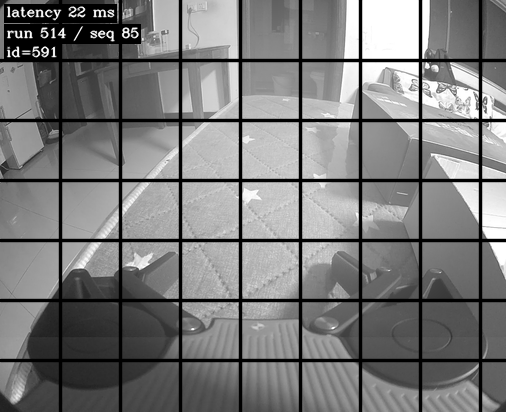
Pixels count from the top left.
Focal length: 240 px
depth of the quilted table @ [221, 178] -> Estimated at 9.9 inches.
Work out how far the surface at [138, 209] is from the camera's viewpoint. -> Around 8.2 inches.
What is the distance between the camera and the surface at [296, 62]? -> The camera is 113.7 inches from the surface at [296, 62].
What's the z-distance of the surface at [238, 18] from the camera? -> About 62.5 inches from the camera.
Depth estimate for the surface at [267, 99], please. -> It's about 20.0 inches away.
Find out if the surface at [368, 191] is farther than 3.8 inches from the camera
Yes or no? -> Yes
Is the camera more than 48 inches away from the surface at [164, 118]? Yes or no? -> Yes
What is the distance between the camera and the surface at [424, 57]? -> 57.2 inches.
